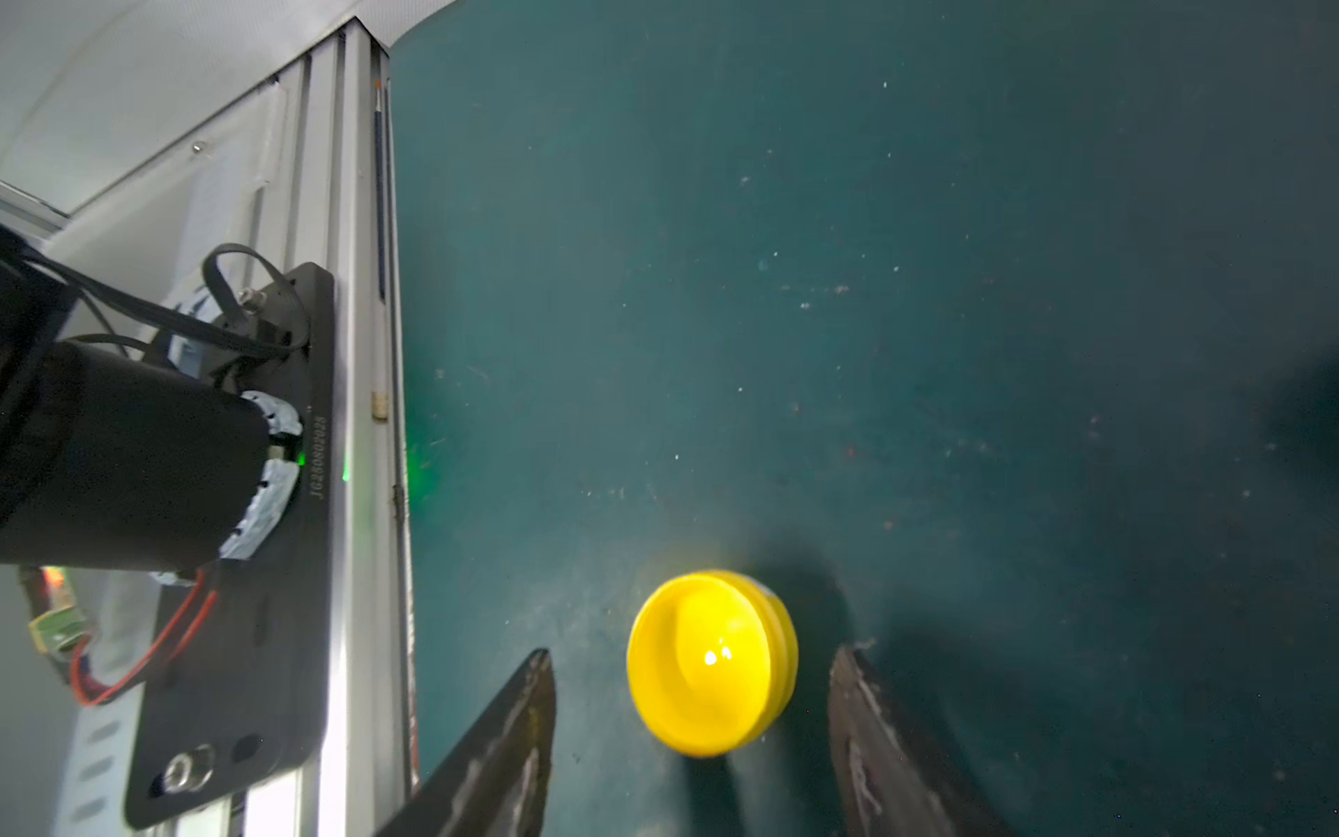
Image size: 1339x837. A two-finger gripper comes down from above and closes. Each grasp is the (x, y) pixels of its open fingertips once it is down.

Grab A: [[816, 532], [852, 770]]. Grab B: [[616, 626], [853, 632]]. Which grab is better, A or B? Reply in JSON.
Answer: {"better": "B", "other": "slips"}

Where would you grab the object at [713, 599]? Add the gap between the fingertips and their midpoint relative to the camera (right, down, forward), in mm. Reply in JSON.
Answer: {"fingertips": [[699, 536], [766, 790]], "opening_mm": 54, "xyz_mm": [12, 56, 116]}

